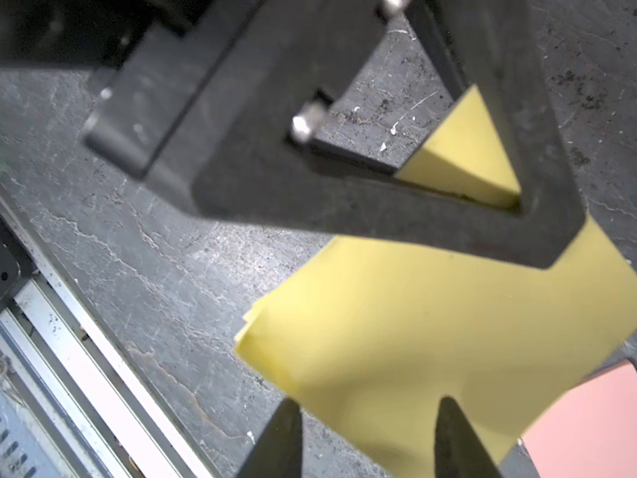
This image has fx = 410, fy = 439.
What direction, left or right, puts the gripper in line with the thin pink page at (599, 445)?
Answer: Right, judging by the image.
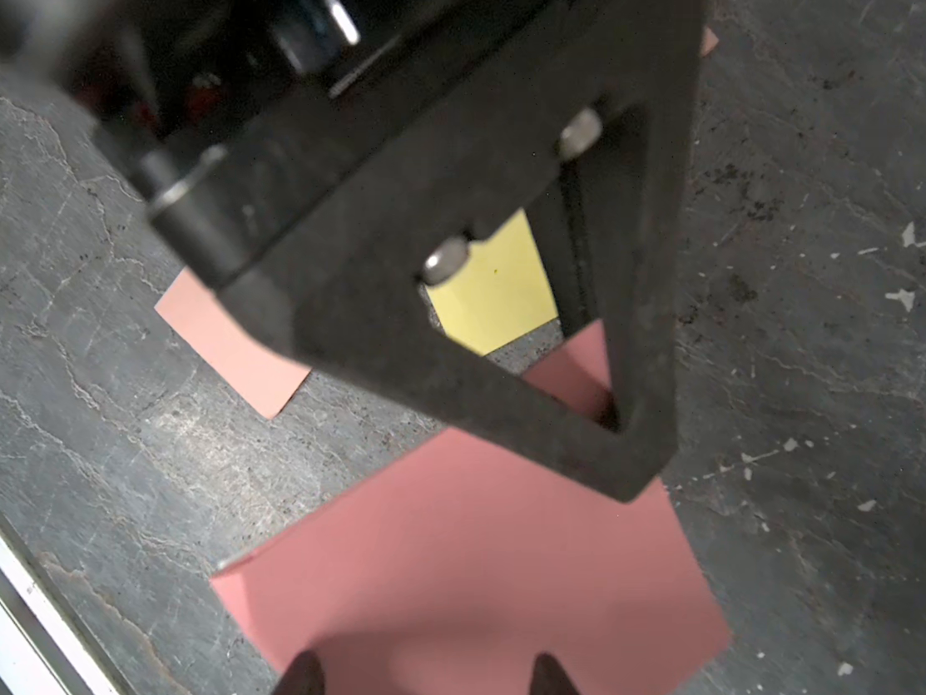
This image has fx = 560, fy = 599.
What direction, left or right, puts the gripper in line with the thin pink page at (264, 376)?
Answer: Left, judging by the image.
